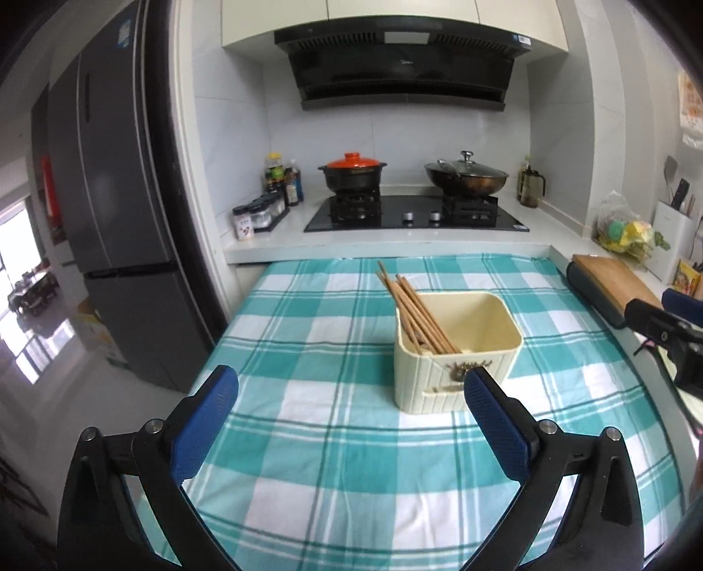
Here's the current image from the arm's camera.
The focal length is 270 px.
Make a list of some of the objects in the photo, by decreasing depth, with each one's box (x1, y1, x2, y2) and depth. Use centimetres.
- spice jar: [264, 192, 285, 218]; 97.5 cm
- glass oil pitcher: [520, 168, 546, 208]; 94.4 cm
- black gas stove: [304, 191, 529, 232]; 90.6 cm
- spice jar: [248, 199, 272, 230]; 84.3 cm
- black pot: [319, 152, 386, 193]; 84.1 cm
- spice jar: [232, 206, 254, 240]; 79.1 cm
- cream utensil holder: [394, 292, 523, 414]; 38.3 cm
- wooden chopstick: [396, 281, 451, 354]; 35.7 cm
- wooden chopstick: [376, 272, 421, 354]; 35.3 cm
- wooden chopstick: [391, 282, 451, 354]; 35.3 cm

